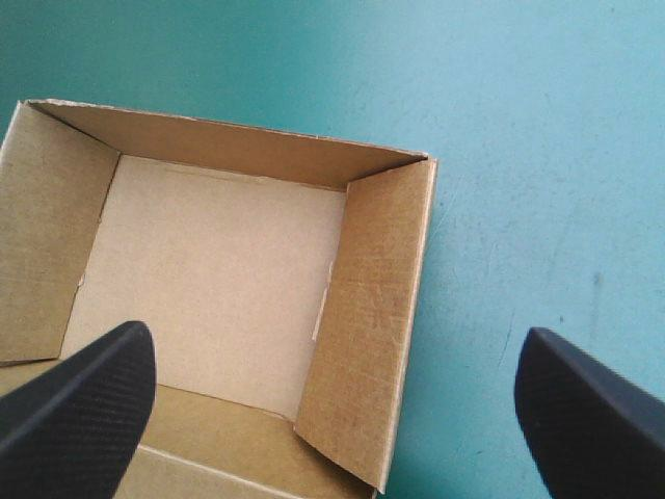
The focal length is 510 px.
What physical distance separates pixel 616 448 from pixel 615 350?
30.4 cm

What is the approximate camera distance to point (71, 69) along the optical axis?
1.556ft

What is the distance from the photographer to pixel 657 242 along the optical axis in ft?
1.175

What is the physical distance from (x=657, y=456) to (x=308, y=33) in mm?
423

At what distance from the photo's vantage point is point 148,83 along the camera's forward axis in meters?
0.457

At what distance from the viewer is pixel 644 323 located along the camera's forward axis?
34.8 cm

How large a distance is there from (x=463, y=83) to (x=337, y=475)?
0.973 ft

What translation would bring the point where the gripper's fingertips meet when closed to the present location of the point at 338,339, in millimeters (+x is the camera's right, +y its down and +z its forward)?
(3, 40, 204)

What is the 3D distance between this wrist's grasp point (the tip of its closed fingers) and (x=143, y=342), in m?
0.044

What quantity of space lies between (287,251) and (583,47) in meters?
0.276

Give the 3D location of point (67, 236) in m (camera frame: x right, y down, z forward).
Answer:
(-0.194, 0.008, 0.381)

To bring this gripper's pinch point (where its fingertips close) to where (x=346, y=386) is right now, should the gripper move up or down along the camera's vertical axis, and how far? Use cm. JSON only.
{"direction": "down", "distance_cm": 6.0}

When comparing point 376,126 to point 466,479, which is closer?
point 466,479

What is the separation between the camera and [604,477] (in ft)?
0.287

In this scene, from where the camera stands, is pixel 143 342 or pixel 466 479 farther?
pixel 466 479

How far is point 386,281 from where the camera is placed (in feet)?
0.963

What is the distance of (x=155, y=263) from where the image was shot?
0.405 m

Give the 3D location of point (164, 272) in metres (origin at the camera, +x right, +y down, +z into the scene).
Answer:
(-0.130, 0.037, 0.403)

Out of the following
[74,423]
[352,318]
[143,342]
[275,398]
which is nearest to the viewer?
[74,423]

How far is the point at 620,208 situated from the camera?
36.7 centimetres

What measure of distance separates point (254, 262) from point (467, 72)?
22.6 centimetres

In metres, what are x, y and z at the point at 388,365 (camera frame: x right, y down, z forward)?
(0.029, 0.072, 0.264)

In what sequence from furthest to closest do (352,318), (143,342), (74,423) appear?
(352,318)
(143,342)
(74,423)

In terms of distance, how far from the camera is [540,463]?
0.111m

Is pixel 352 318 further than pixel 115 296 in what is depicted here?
No

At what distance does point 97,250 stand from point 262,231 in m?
0.134

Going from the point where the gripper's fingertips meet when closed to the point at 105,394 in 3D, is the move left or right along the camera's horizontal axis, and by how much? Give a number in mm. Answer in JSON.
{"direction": "left", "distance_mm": 44}
